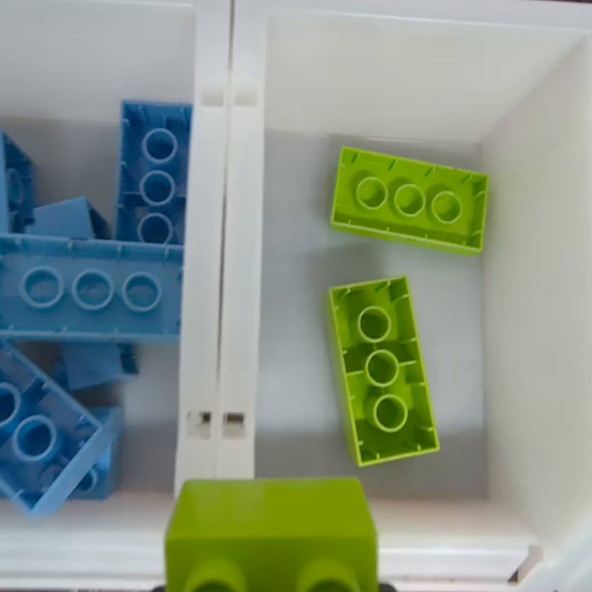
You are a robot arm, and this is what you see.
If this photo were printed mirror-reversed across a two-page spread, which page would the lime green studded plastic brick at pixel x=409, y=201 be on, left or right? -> left
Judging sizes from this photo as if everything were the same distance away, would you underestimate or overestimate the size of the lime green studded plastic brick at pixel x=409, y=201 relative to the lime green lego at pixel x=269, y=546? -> underestimate
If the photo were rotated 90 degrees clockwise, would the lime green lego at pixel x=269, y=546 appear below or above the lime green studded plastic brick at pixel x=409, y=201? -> above
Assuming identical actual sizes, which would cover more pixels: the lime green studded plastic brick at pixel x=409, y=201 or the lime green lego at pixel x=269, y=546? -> the lime green lego
